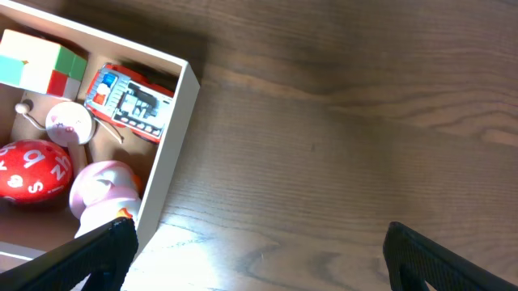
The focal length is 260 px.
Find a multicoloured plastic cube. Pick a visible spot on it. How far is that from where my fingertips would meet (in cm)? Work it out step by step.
Where the fingertips would meet: at (256, 240), depth ~ 9.5 cm
Multicoloured plastic cube: at (42, 68), depth ~ 24.4 cm
Ahead = object depth - fingertip depth = 24.4 - 9.5 = 14.9 cm
Right of the fingertips ~ -20.1 cm
Down from the fingertips ~ -10.6 cm
Straight-line distance = sqrt(ahead**2 + right**2 + down**2) = sqrt(14.9**2 + (-20.1)**2 + (-10.6)**2) = 27.2 cm
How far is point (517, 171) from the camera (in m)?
0.363
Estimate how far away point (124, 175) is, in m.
0.264
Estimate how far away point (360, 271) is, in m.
0.340
